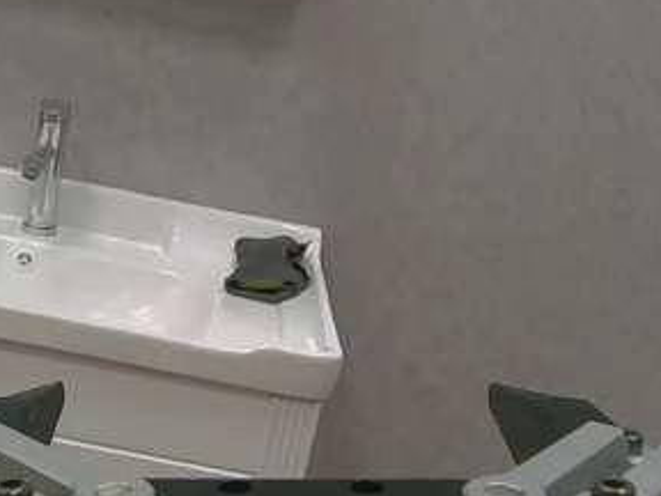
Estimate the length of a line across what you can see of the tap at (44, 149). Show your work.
Physical size ~ 17.0 cm
Edges: (34, 232), (51, 100)
Apparent size = sqrt((51 - 34)**2 + (232 - 100)**2) = 133 px
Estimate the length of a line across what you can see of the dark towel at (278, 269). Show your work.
Physical size ~ 8.2 cm
Edges: (235, 269), (304, 269)
Apparent size = 304 - 235 = 69 px
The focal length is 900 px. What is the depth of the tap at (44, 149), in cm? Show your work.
Depth = focal length * physical size / apparent size = 900 * 17.0 / 133 = 115.0 cm
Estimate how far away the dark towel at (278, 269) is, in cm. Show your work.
Depth = focal length * physical size / apparent size = 900 * 8.2 / 69 = 107.0 cm
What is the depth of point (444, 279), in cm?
121.1
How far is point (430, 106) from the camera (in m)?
1.17
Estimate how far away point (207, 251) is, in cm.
120.4
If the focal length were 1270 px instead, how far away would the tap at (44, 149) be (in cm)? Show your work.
Depth = focal length * physical size / apparent size = 1270 * 17.0 / 133 = 162.3 cm
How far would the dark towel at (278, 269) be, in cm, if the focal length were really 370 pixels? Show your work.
Depth = focal length * physical size / apparent size = 370 * 8.2 / 69 = 44.0 cm
